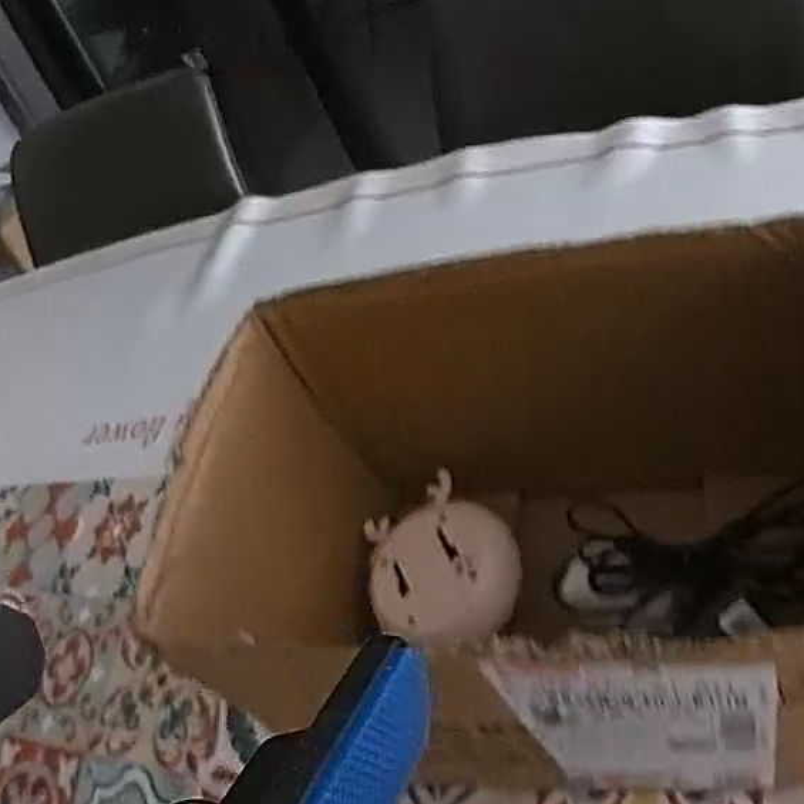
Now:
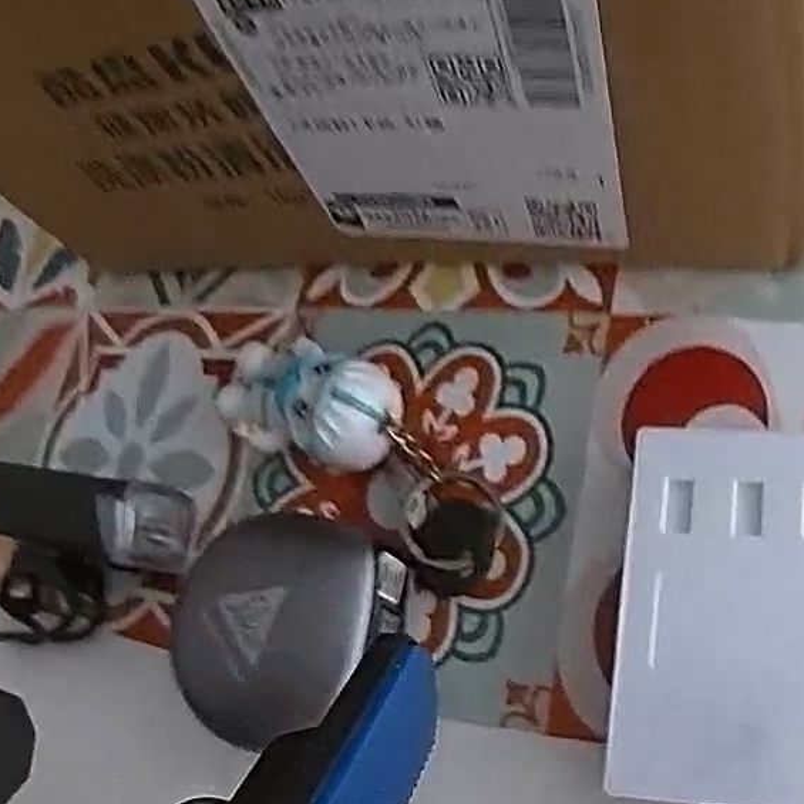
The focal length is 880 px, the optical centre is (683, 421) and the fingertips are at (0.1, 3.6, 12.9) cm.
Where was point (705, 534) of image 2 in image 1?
out of view
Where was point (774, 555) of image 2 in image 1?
out of view
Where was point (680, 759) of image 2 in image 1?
out of view
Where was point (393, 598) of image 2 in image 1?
out of view
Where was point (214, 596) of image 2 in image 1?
out of view
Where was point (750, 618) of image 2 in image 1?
out of view
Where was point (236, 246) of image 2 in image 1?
[481, 776]
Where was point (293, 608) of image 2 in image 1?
out of view
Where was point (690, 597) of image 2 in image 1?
out of view
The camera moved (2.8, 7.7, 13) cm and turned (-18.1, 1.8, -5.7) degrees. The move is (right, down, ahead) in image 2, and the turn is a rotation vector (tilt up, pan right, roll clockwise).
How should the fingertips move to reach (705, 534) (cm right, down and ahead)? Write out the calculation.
Same point in image 1: out of view, so can't triangulate
Depth by eye ≈ 17.3 cm
Right of the camera = (x - centre x) · depth / focal length = (705 - 683) · 17.3 / 880 = 0.4 cm
Down from the camera = (y - centre y) · depth / focal length = (534 - 421) · 17.3 / 880 = 2.2 cm
From the fingertips = (right, down, depth) - fingertips = (0.4, 2.2, 17.3) - (0.1, 3.6, 12.9) = (0.3, -1.4, 4.4) cm
If I closed now, would that point be between the fingertips? no
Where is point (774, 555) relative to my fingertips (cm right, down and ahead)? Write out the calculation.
Same point in image 1: out of view, so can't triangulate
Depth by eye ≈ 17.0 cm
Right of the camera = (x - centre x) · depth / focal length = (774 - 683) · 17.0 / 880 = 1.8 cm
Down from the camera = (y - centre y) · depth / focal length = (555 - 421) · 17.0 / 880 = 2.6 cm
From the fingertips = (right, down, depth) - fingertips = (1.8, 2.6, 17.0) - (0.1, 3.6, 12.9) = (1.7, -1.0, 4.1) cm
If I closed now, would that point be between the fingertips? no
